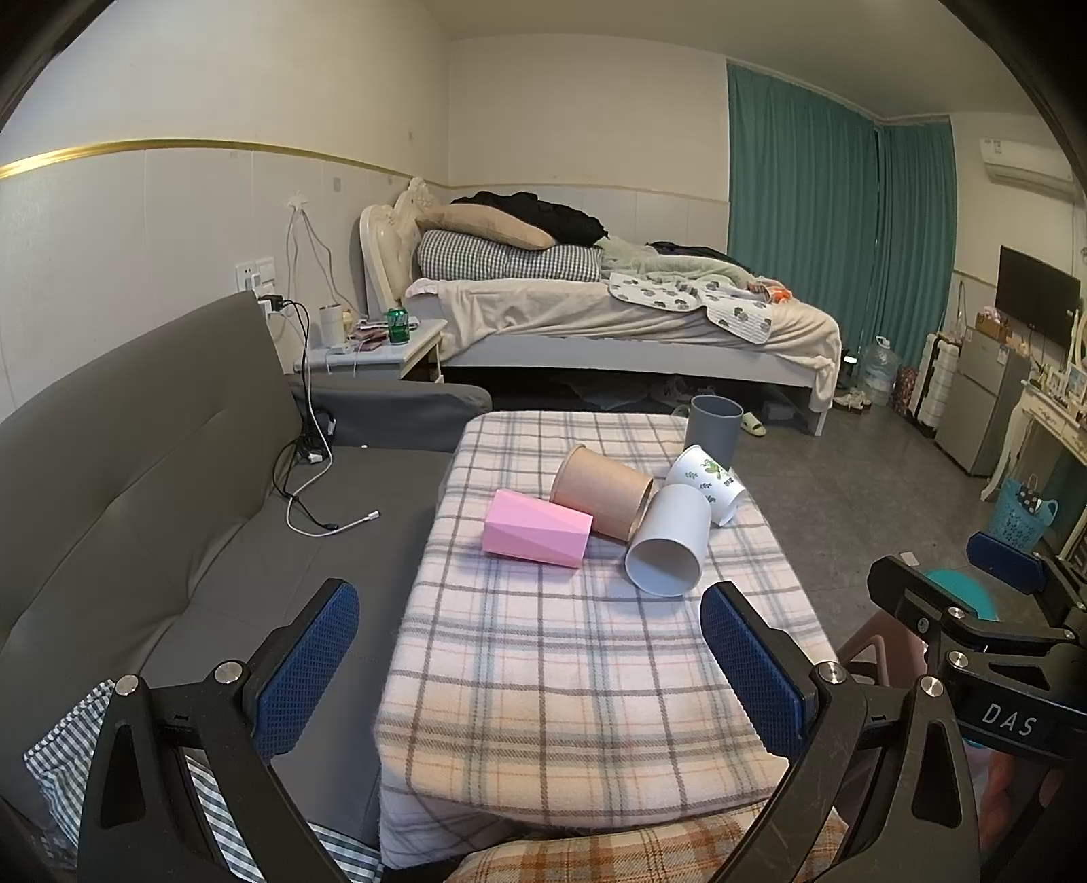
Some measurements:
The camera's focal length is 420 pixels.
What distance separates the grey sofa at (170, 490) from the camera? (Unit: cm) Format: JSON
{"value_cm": 55.4}
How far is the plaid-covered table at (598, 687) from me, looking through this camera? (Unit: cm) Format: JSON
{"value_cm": 28.9}
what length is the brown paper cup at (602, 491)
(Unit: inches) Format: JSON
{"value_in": 3.7}
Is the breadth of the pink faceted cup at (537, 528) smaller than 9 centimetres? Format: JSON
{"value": true}
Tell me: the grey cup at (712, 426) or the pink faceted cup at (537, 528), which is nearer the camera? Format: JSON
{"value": "pink faceted cup"}
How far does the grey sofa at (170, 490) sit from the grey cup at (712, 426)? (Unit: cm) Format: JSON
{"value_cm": 88.4}
